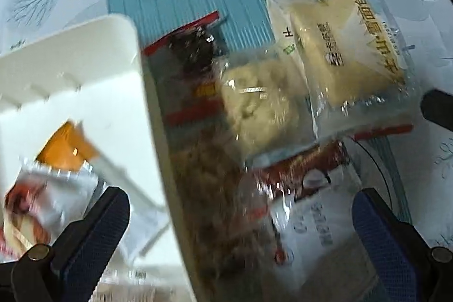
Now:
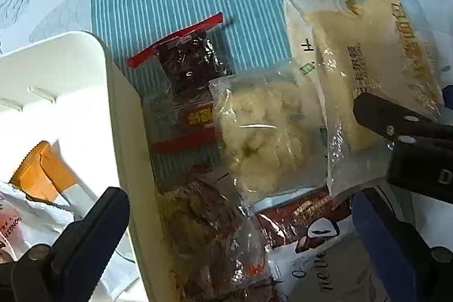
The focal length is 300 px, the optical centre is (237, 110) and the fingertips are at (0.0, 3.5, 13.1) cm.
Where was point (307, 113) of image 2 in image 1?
[291, 82]
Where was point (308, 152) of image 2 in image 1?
[295, 112]
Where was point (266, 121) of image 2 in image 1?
[258, 88]
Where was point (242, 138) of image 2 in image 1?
[240, 103]
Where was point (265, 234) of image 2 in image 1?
[266, 186]
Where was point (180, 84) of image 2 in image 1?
[187, 65]
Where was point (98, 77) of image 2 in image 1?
[126, 58]
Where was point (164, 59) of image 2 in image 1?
[174, 47]
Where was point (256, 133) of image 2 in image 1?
[251, 98]
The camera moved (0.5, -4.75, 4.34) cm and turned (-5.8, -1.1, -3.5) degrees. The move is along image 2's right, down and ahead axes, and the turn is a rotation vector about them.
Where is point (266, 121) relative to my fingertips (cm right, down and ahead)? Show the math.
In image 1: (258, 88)
Lens distortion: small
Without the rotation = (258, 88) rotated by (5.8, 1.1, 3.5) degrees = (266, 59)
Disparity in y = 59 - 121 = -62 px
Pixels from centre = 59 - 110 = -51 px
Depth = (focal length × move down - pixels from centre × move ahead) / disparity = (300 × (-4.75) - (-51) × 4.34) / (-62) = (-1425 - (-221.34)) / (-62) = -1203.66 / (-62) = 19.4 cm
Right of the camera = (x - centre x) × depth / focal length = (266 - 237) × 19.4 / 300 = 1.9 cm
Down from the camera = (y - centre y) × depth / focal length = (121 - 110) × 19.4 / 300 = 0.7 cm
Offset = (right, down, depth) - fingertips = (1.9, 0.7, 19.4) - (0.0, 3.5, 13.1) = (1.9, -2.8, 6.3) cm
Between the fingers? no
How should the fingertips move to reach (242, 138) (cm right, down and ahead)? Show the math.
In image 1: (240, 103)
Lens distortion: small
Without the rotation = (240, 103) rotated by (5.8, 1.1, 3.5) degrees = (247, 73)
Disparity in y = 73 - 138 = -65 px
Pixels from centre = 73 - 110 = -37 px
Depth = (focal length × move down - pixels from centre × move ahead) / disparity = (300 × (-4.75) - (-37) × 4.34) / (-65) = (-1425 - (-160.58)) / (-65) = -1264.42 / (-65) = 19.5 cm
Right of the camera = (x - centre x) × depth / focal length = (242 - 237) × 19.5 / 300 = 0.3 cm
Down from the camera = (y - centre y) × depth / focal length = (138 - 110) × 19.5 / 300 = 1.8 cm
Offset = (right, down, depth) - fingertips = (0.3, 1.8, 19.5) - (0.0, 3.5, 13.1) = (0.3, -1.7, 6.4) cm
Between the fingers? no
